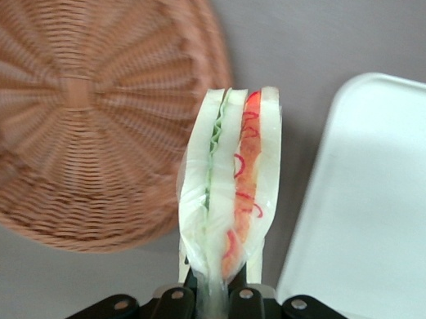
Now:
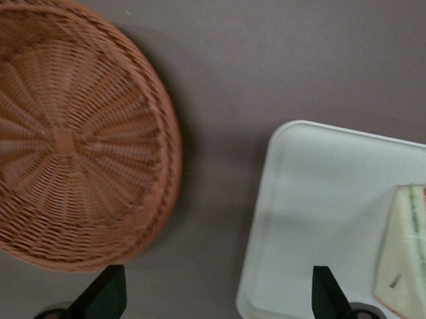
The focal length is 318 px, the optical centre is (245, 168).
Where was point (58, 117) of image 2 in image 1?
[71, 62]
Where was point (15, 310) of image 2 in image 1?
[13, 294]
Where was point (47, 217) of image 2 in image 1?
[52, 186]
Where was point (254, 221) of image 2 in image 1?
[304, 199]
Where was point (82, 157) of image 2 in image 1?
[99, 113]
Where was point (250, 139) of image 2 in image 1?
[308, 97]
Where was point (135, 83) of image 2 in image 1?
[171, 19]
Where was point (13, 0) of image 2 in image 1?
out of view
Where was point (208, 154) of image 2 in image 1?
hidden
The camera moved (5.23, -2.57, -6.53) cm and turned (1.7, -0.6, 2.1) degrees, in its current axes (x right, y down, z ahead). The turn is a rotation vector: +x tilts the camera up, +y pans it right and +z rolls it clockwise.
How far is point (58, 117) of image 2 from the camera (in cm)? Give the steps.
Same point in image 1: (71, 62)
Lens distortion: small
Without the rotation = (71, 62) rotated by (-1.7, 0.6, -2.1) degrees = (73, 79)
Parallax in y = 79 - 117 = -38 px
Pixels from centre = 79 - 168 = -89 px
Depth = (focal length * move down - pixels from centre * move ahead) / parallax = (318 * (-2.57) - (-89) * (-6.53)) / (-38) = (-817.26 - 581.17) / (-38) = -1398.43 / (-38) = 36.8 cm
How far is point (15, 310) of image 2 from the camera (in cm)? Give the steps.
Same point in image 1: (13, 294)
Lens distortion: small
Without the rotation = (13, 294) rotated by (-1.7, 0.6, -2.1) degrees = (20, 313)
Parallax in x = 20 - 15 = 5 px, too small to triangulate
Depth: about 45.6 cm
